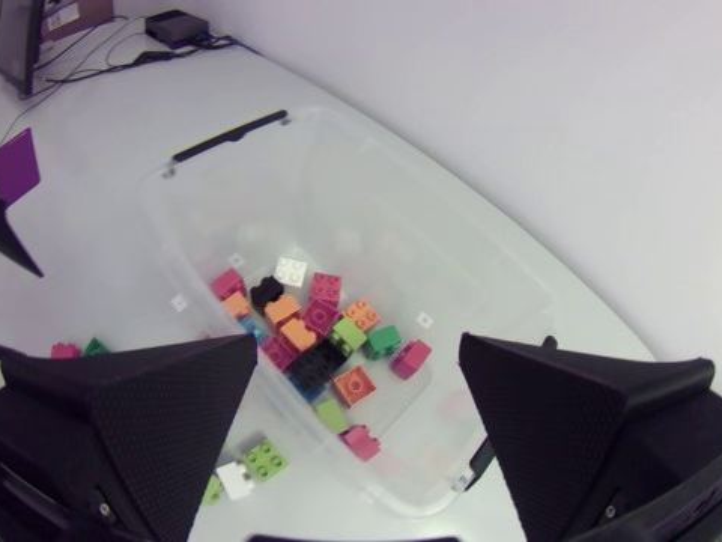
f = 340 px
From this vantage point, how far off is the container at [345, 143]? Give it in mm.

Around 286 mm.

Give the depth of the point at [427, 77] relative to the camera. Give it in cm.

Around 49.3 cm.

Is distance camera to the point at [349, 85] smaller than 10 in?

No.

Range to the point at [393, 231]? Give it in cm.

Around 29.8 cm.

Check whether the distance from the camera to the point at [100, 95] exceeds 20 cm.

Yes.

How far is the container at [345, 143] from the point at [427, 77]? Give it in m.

Around 0.318 m.

